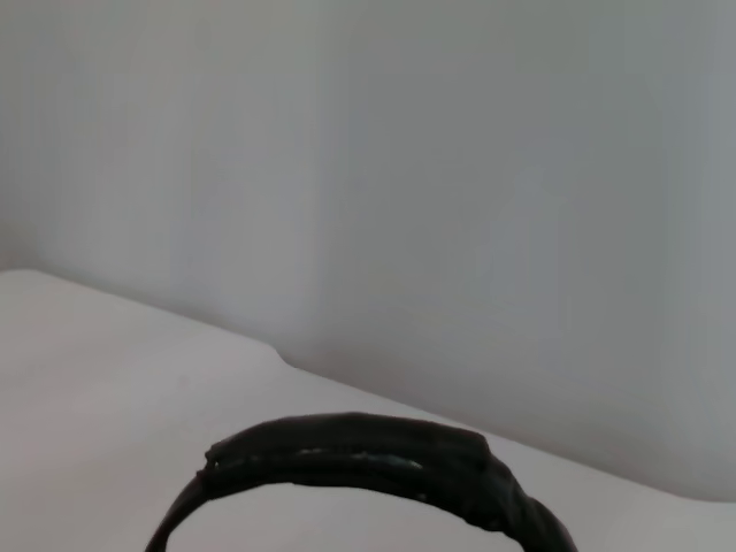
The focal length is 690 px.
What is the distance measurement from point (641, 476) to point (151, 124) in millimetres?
532

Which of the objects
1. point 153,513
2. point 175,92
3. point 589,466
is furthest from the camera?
point 175,92

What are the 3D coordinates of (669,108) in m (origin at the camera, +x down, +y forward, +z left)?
(-0.100, 0.416, -0.174)

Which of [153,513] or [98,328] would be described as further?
[98,328]

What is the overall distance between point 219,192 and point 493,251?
0.28 metres

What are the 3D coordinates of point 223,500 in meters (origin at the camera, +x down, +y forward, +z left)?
(0.131, 0.413, 0.090)

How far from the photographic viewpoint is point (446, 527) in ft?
1.30

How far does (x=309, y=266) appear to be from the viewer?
61.2 cm

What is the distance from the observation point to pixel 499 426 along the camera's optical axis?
53.9 cm

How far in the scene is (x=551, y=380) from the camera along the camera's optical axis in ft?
1.66

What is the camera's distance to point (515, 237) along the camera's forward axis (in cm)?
49.3

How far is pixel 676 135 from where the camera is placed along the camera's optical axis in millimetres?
418

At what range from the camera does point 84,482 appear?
432mm

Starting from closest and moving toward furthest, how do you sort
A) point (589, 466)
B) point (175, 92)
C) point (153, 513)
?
point (153, 513)
point (589, 466)
point (175, 92)

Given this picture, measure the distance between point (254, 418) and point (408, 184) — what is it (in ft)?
0.69

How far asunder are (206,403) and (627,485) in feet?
1.00

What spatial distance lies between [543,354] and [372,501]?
17.0cm

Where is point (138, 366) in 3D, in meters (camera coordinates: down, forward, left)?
(0.075, 0.597, 0.202)

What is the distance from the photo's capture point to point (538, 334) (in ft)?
1.65

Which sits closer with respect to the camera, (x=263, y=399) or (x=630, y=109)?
(x=630, y=109)

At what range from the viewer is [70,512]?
1.321 ft

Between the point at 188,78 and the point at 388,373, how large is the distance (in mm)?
322

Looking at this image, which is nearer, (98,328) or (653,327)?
(653,327)
